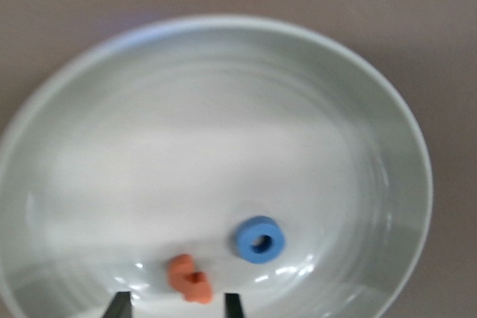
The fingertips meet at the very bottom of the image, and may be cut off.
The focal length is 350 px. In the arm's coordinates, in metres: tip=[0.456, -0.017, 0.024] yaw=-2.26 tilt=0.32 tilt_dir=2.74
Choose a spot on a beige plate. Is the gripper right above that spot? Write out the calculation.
Beige plate: pixel (75, 131)
Spot straight below the gripper: (177, 286)
Gap right in the image: about -0.039 m
Gap up in the image: about 0.085 m
Image right, in the arm's axes = (cos(yaw), sin(yaw)) = (cos(-2.26), sin(-2.26)) = (-0.636, -0.772)
Image up, in the arm's axes = (-sin(yaw), cos(yaw)) = (0.772, -0.636)
Move = gap right * image right + gap up * image up = -0.039 * (-0.636, -0.772) + 0.085 * (0.772, -0.636) = (0.090, -0.024) m
Goal = tip + move = (0.456, -0.017) + (0.090, -0.024) = (0.546, -0.041) m
Distance to move = sqrt(0.090^2 + (-0.024)^2) = 0.093 m
Lined up (within 0.02 m)? 0.093 >= 0.02, so no
